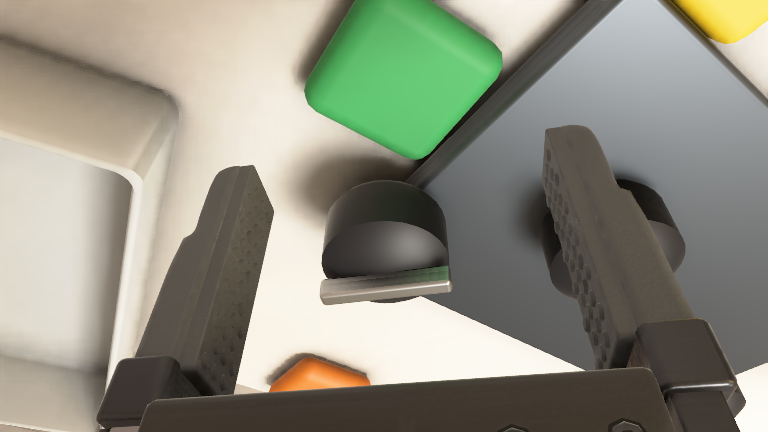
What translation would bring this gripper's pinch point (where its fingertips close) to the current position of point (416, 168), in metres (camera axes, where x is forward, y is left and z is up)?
(0.116, -0.011, 0.011)

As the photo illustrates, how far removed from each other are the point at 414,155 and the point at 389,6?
0.064 meters

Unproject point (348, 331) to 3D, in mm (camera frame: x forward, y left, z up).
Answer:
(347, 23, -76)

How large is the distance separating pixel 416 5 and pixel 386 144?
0.058 meters

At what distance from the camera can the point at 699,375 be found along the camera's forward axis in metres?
0.073

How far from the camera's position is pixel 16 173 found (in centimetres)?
24.6

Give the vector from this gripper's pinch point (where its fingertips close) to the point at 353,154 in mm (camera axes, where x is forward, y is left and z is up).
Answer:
(111, 18, 17)

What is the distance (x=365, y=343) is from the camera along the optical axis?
0.357m

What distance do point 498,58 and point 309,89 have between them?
0.234 ft

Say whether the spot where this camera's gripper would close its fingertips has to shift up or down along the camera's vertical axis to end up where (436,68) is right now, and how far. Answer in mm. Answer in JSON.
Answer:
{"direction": "up", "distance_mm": 42}

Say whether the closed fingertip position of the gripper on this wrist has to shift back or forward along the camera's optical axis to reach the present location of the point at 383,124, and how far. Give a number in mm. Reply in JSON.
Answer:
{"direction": "forward", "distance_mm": 77}

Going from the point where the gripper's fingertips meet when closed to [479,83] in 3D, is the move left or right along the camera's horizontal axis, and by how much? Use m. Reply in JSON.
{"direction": "right", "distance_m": 0.031}

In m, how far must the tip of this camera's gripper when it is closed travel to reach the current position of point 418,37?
0.072

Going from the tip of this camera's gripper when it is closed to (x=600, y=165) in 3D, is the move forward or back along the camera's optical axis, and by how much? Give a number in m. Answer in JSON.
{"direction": "back", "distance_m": 0.022}

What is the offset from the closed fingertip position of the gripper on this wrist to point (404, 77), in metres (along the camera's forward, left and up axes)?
(0.062, -0.004, 0.040)

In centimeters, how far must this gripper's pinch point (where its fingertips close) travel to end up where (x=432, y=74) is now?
7.5

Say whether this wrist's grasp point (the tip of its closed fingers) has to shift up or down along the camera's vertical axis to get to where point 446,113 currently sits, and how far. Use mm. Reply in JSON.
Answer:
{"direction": "up", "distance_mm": 29}

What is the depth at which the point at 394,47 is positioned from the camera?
184mm

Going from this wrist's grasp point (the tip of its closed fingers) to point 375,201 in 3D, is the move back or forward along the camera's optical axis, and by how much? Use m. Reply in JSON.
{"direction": "forward", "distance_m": 0.088}

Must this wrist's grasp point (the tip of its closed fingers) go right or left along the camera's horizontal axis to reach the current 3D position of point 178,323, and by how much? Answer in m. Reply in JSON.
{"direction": "left", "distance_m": 0.041}
